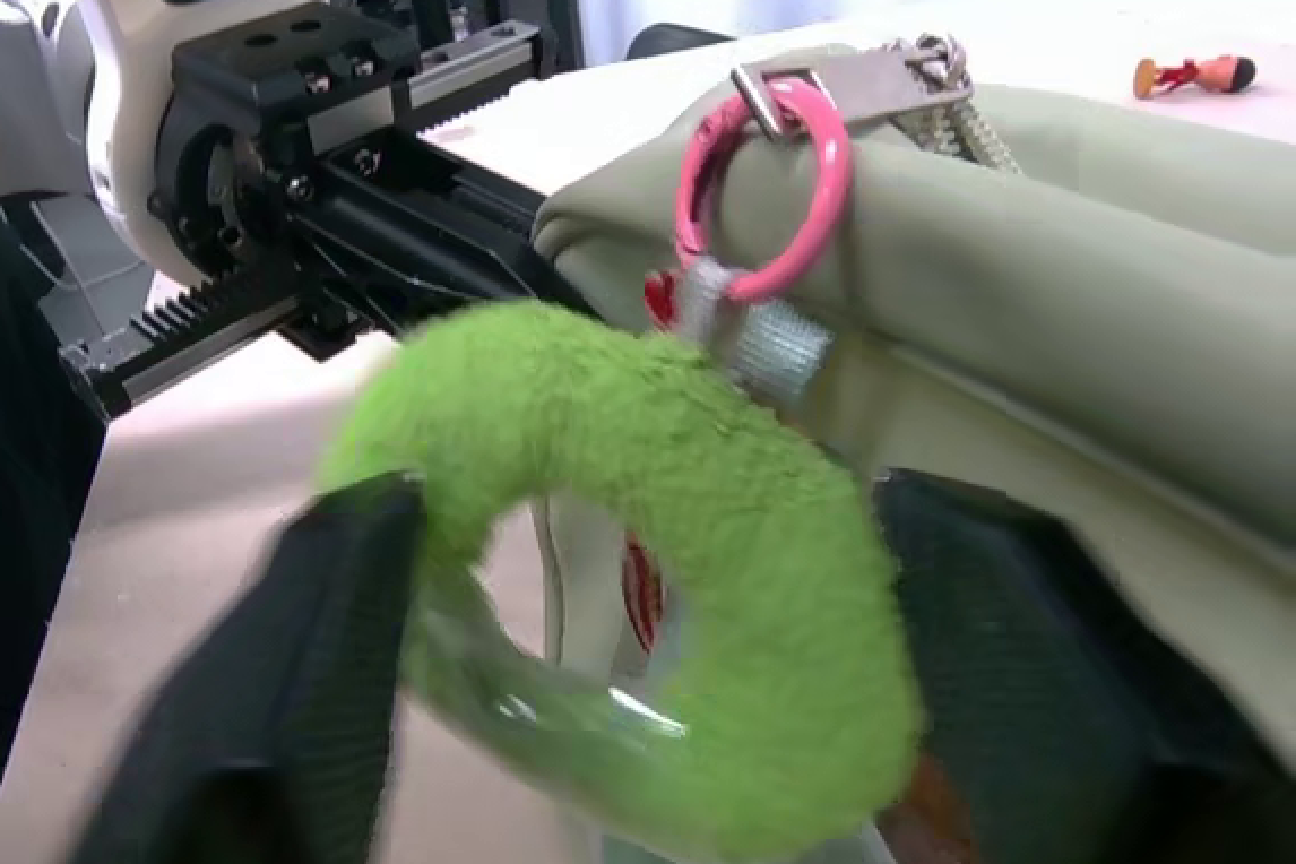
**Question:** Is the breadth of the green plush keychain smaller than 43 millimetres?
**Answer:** no

